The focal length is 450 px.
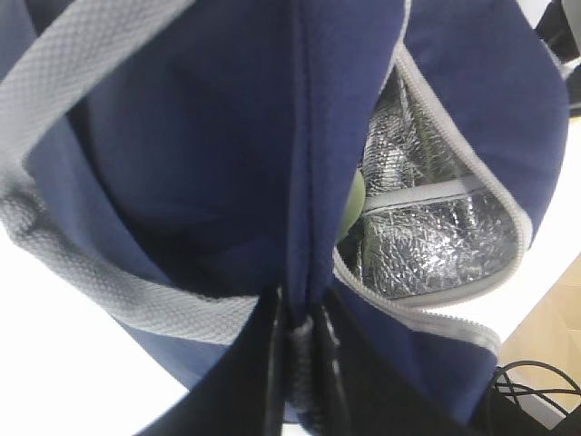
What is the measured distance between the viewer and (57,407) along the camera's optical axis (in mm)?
254

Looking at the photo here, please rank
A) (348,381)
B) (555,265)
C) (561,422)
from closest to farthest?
1. (348,381)
2. (555,265)
3. (561,422)

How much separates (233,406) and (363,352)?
2.8 centimetres

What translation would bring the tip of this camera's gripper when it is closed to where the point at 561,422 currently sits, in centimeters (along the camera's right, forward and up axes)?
(37.1, 50.0, -26.8)

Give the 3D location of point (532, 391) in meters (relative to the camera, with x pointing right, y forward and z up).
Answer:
(0.372, 0.693, -0.290)

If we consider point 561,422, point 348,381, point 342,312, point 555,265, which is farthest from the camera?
point 561,422

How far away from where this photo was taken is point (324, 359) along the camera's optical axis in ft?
0.269

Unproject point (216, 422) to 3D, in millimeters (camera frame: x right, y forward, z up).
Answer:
(-10, 63, -30)

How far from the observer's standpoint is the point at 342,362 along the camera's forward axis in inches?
3.19

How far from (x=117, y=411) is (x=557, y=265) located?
1.190 ft

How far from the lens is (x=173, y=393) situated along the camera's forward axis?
0.904ft

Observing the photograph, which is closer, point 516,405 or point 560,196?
point 560,196

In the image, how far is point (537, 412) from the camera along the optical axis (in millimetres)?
668

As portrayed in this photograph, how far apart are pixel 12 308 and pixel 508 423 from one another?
0.682m

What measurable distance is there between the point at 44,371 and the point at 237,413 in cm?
23.7

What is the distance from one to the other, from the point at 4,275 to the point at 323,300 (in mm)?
221

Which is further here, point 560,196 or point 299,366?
point 560,196

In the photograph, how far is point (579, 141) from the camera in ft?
1.345

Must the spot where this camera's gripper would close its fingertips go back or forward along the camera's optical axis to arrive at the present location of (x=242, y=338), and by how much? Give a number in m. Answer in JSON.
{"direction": "back", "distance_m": 0.030}

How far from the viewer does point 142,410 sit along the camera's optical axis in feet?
0.882

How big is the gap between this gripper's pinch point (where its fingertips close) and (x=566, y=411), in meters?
0.691

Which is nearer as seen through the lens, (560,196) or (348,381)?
(348,381)

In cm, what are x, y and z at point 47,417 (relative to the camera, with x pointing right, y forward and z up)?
(-13.6, 25.2, -12.0)

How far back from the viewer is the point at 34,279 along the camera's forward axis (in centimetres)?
25.5

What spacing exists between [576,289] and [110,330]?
5.159 feet

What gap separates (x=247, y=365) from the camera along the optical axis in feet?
0.262
